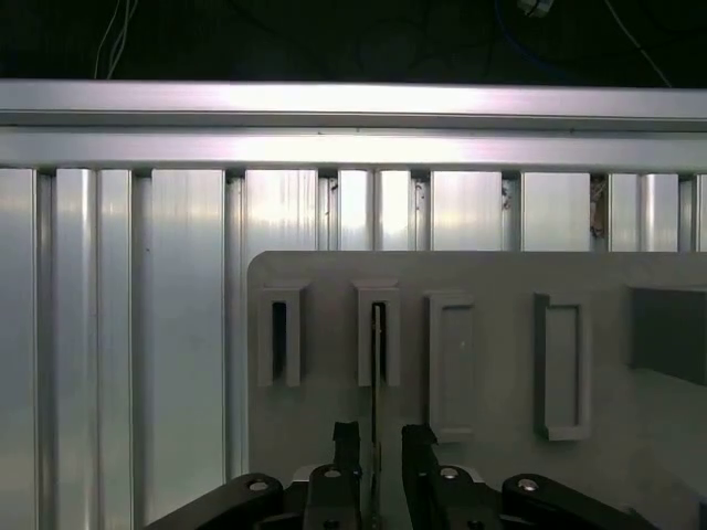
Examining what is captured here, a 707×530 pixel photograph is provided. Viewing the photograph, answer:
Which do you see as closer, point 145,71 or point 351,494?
point 351,494

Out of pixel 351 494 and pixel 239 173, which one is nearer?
pixel 351 494

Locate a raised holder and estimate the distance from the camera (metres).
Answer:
(378, 292), 0.164 metres

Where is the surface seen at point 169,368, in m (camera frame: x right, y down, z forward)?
(-0.078, 0.042, 0.187)

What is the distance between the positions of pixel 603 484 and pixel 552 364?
60mm

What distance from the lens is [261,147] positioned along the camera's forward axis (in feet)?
0.617

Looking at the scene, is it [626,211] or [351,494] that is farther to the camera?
[626,211]

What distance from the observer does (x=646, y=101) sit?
0.628 ft

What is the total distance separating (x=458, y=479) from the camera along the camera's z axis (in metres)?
0.108

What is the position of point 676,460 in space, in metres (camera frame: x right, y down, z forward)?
(0.139, 0.081, 0.185)

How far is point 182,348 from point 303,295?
61mm

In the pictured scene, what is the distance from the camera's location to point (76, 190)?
7.31 inches

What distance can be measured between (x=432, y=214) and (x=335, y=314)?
6.0cm

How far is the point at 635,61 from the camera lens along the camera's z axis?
103.2 centimetres

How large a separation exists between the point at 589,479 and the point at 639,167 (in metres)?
0.138

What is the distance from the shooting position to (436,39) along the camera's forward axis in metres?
0.999

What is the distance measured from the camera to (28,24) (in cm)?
98.1

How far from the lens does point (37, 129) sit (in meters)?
0.186
